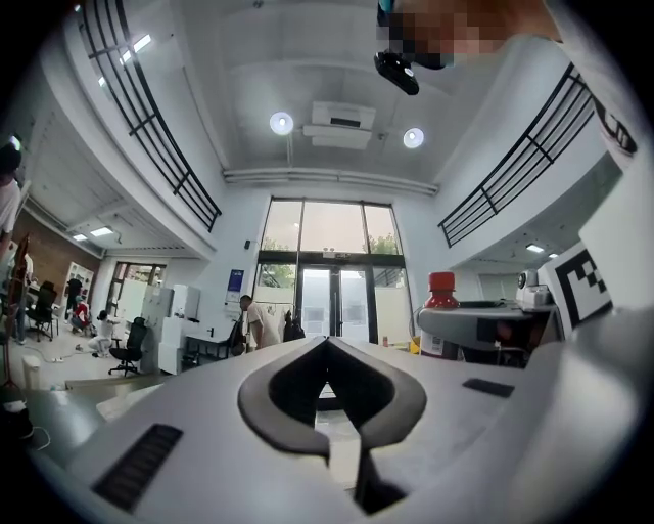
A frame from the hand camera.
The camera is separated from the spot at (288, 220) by 13.2 feet.
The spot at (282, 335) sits 8.1 feet from the camera.
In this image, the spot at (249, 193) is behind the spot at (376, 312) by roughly 2.2 feet.
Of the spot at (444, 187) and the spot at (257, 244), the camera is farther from the spot at (444, 187).
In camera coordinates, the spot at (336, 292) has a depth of 11.1 feet.
